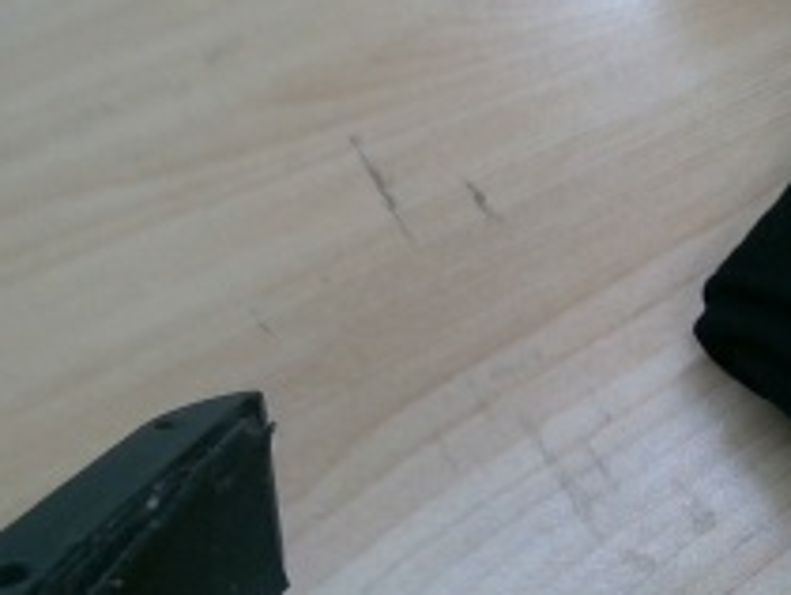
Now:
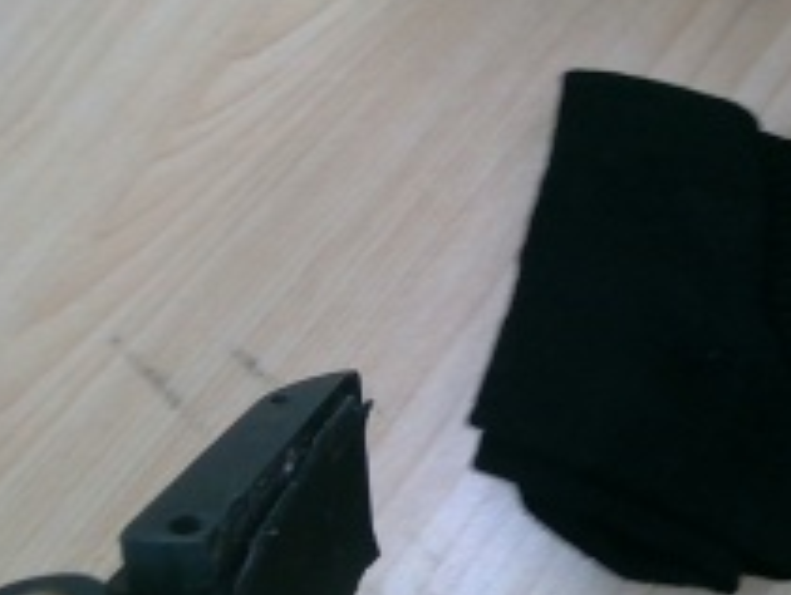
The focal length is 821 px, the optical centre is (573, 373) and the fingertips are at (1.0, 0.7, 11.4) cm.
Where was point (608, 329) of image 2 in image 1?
out of view
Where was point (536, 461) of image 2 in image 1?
[786, 317]
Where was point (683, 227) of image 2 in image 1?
out of view
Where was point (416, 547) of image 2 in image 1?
[590, 401]
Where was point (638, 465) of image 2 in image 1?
out of view
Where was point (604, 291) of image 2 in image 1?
out of view
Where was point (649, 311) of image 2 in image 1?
out of view
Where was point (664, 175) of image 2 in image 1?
out of view
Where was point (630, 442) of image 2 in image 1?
out of view
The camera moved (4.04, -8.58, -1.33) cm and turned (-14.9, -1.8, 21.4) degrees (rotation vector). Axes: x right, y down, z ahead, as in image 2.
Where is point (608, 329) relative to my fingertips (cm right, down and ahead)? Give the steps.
In image 1: out of view, so can't triangulate
Depth by eye ≈ 16.7 cm
Right of the camera = (x − centre x) × depth / focal length = (608 − 573) × 16.7 / 821 = 0.7 cm
Down from the camera = (y − centre y) × depth / focal length = (329 − 373) × 16.7 / 821 = -0.9 cm
Offset = (right, down, depth) − fingertips = (0.7, -0.9, 16.7) − (1.0, 0.7, 11.4) = (-0.3, -1.6, 5.3) cm
If I closed now, would that point be between the fingertips? no
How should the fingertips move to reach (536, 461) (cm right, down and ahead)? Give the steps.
In image 1: (786, 317)
Lens distortion: small
Corrected for the turn = (786, 317) rotated by (14.9, 1.8, -21.4) degrees = (749, 10)
Disparity in y = 10 − 461 = -451 px
Pixels from centre = 10 − 373 = -363 px
Depth = (focal length × move down − pixels from centre × move ahead) / disparity = (821 × (-8.58) − (-363) × (-1.33)) / (-451) = (-7044.18 − 482.79) / (-451) = -7526.97 / (-451) = 16.7 cm
Right of the camera = (x − centre x) × depth / focal length = (536 − 573) × 16.7 / 821 = -0.8 cm
Down from the camera = (y − centre y) × depth / focal length = (461 − 373) × 16.7 / 821 = 1.8 cm
Offset = (right, down, depth) − fingertips = (-0.8, 1.8, 16.7) − (1.0, 0.7, 11.4) = (-1.8, 1.1, 5.3) cm
If I closed now, would that point be between the fingertips? no
